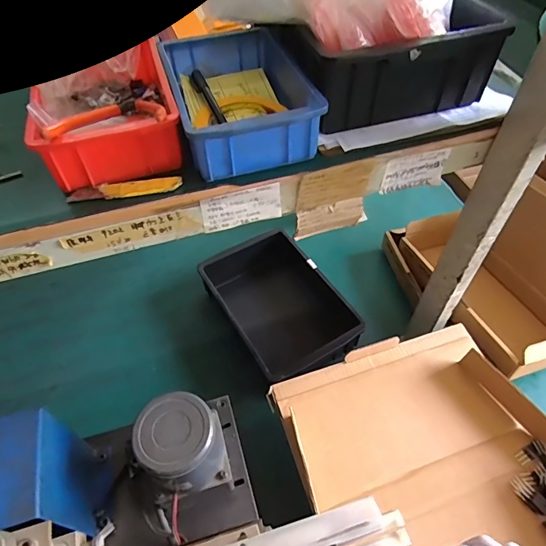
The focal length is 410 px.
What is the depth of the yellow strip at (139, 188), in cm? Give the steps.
Edge pixels: (99, 191), (183, 182)
Physical span ≈ 8.0 cm
Apparent span = √((183 - 99)² + (191 - 182)²) = 84 px
Depth = focal length × physical span / apparent span = 410 × 8.0 / 84 = 39.0 cm
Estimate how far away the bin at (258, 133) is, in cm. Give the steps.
Edge pixels: (183, 131), (326, 99)
Physical span ≈ 15.5 cm
Apparent span = √((326 - 183)² + (131 - 99)²) = 147 px
Depth = focal length × physical span / apparent span = 410 × 15.5 / 147 = 43.2 cm
